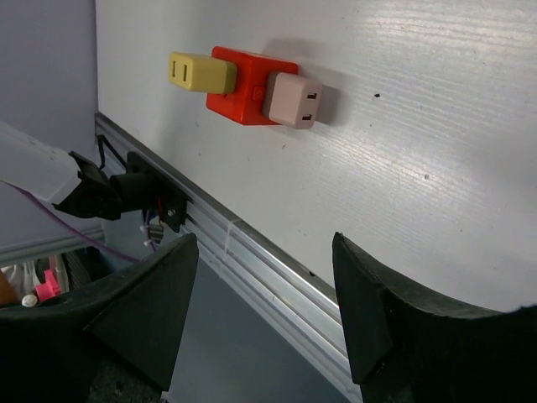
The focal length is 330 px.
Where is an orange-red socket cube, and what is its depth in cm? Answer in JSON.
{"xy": [241, 105], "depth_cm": 28.7}
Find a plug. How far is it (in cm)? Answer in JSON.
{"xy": [294, 96], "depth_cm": 26.8}
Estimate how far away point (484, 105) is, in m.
0.207
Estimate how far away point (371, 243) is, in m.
0.284
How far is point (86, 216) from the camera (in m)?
0.464
